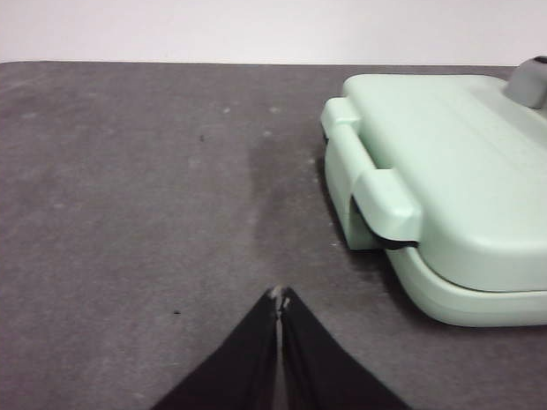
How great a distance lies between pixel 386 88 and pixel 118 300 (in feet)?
0.91

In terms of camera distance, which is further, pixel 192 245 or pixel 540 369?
pixel 192 245

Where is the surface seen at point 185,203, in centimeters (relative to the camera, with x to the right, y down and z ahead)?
(-7.7, -0.2, 35.4)

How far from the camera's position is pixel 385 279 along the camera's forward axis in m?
0.29

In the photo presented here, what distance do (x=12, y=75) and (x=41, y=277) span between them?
46.4cm

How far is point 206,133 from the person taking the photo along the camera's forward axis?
1.530 feet

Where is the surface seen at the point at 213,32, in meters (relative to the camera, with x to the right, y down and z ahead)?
(-0.097, -0.281, 0.655)

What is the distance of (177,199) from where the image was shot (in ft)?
1.18

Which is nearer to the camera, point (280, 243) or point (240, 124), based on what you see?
point (280, 243)

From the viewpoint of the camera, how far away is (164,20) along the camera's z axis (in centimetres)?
63.8

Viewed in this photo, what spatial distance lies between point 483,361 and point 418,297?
0.180 feet

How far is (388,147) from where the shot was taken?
0.27m

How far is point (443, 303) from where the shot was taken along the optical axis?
22.3cm

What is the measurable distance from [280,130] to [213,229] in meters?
0.20

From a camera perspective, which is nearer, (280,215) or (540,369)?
(540,369)

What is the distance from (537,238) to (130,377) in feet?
0.74

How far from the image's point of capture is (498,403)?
21.6 centimetres

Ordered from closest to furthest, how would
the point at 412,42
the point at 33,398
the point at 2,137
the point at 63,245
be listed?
the point at 33,398
the point at 63,245
the point at 2,137
the point at 412,42

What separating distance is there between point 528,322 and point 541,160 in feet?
0.33

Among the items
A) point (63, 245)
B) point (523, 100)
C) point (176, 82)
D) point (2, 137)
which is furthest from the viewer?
point (176, 82)

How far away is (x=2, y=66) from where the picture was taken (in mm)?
633

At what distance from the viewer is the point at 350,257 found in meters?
0.31

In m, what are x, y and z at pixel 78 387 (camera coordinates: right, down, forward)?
(-0.105, 0.098, 0.217)
